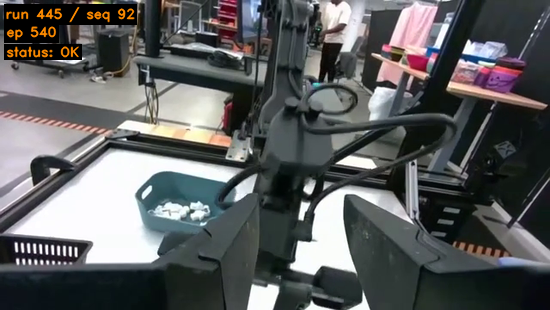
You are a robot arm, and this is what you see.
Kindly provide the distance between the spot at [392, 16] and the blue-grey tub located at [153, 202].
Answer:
about 4.80 m
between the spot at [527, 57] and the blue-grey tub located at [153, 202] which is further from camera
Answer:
the spot at [527, 57]
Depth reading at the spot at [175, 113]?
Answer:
about 3.05 m
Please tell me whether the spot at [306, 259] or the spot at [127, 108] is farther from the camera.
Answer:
the spot at [127, 108]
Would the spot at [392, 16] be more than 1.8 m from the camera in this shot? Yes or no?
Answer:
yes
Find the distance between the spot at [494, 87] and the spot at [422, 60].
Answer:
about 0.60 m
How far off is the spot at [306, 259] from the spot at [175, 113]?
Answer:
about 2.93 m
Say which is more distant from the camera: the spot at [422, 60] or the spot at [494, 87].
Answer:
the spot at [422, 60]
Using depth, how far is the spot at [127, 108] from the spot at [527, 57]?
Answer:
about 3.59 m
